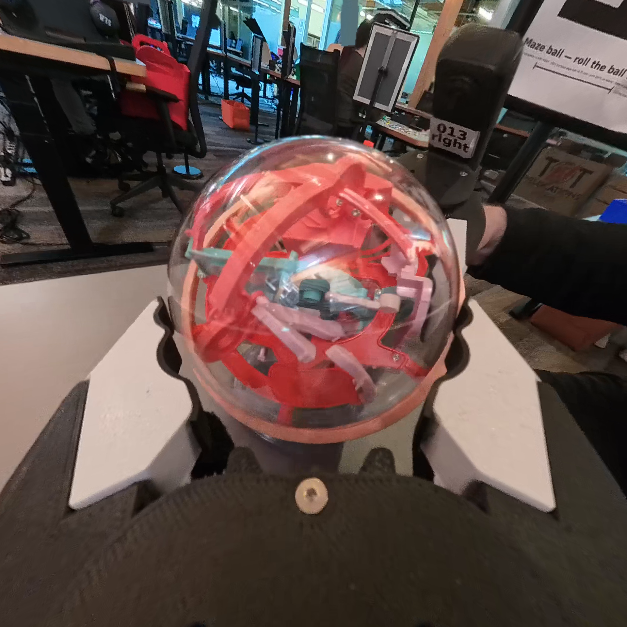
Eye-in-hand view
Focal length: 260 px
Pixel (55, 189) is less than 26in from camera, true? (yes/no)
no
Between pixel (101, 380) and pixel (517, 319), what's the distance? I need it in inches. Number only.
86.0
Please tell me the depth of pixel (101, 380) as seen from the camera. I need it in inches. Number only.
3.1
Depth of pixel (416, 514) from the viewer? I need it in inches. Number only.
1.8
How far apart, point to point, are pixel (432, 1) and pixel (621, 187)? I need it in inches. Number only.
159.6
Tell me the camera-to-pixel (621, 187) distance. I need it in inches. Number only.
144.5
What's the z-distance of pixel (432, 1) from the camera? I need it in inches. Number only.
164.9
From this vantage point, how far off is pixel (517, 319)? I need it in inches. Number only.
68.6
